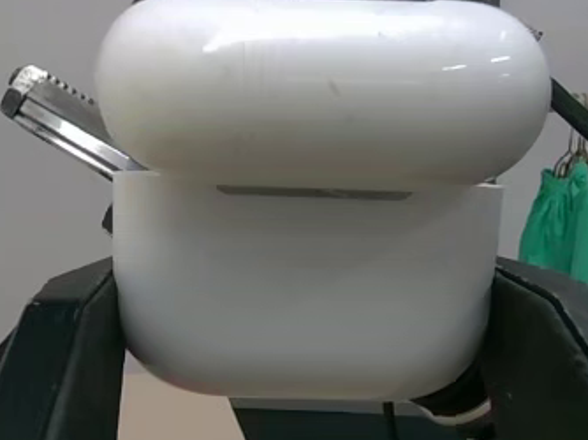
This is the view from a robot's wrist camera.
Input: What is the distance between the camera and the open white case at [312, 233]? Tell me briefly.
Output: That's 3.4 in.
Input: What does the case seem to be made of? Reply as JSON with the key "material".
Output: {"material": "plastic"}
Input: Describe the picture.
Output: A glossy white earbud-style case with rounded edges is held up close between two dark gripper fingers, with a metallic object behind it and green fabric hanging on the right.
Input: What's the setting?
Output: It seems to be an indoor space with a plain grey wall and some green fabric hanging at the right.
